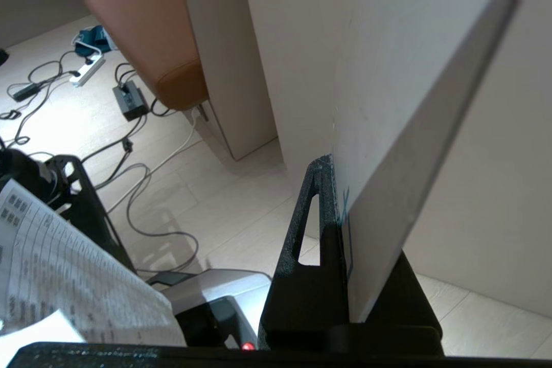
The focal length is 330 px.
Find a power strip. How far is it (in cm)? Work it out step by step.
Location: (88, 69)
Edge pixels: (73, 85), (101, 54)
Apparent span = sqrt((101 - 73)**2 + (85 - 54)**2) = 42 px
Physical span ~ 22.6 cm
Depth = focal length * physical span / apparent span = 330 * 22.6 / 42 = 177.6 cm
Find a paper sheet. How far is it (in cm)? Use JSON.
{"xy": [45, 272], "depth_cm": 26.9}
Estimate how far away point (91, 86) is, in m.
1.679
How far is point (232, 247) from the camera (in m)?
1.093
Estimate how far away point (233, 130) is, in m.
1.205
